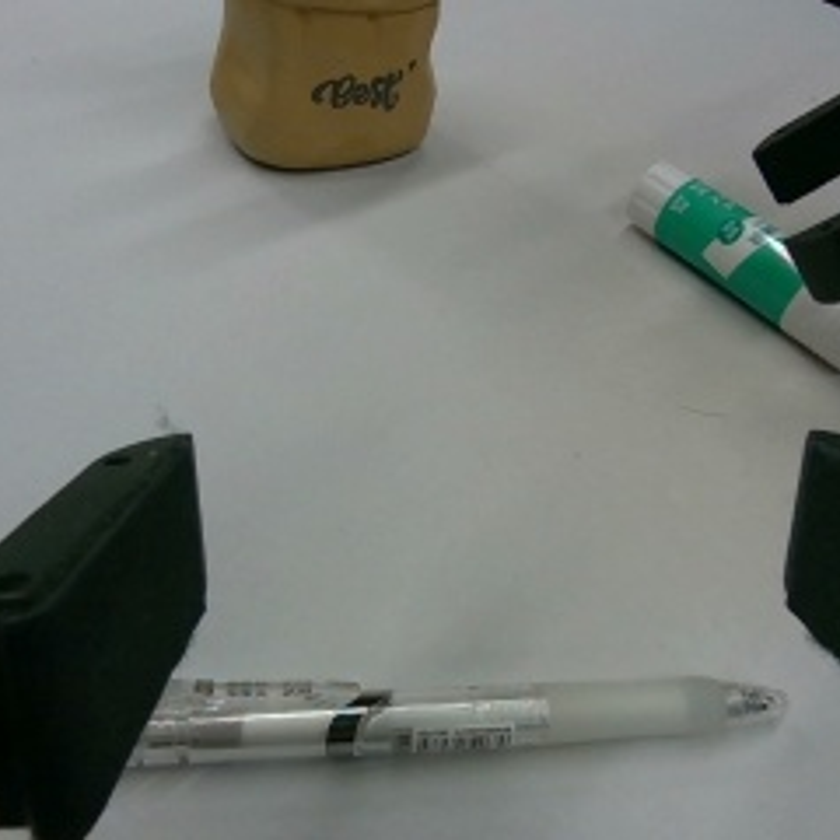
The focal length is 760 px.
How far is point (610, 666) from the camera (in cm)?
16.7
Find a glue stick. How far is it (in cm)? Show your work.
Position in the image: (747, 264)
Endpoints: (733, 294), (775, 230)
Span in the image = sqrt((775 - 733)^2 + (294 - 230)^2) = 77 px
True span ≈ 2.4 cm
Distance = focal length * true span / span in the image = 760 * 2.4 / 77 = 23.7 cm
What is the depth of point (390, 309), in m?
0.239
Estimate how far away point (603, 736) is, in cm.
15.3
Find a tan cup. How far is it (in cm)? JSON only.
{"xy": [323, 82], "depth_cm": 25.7}
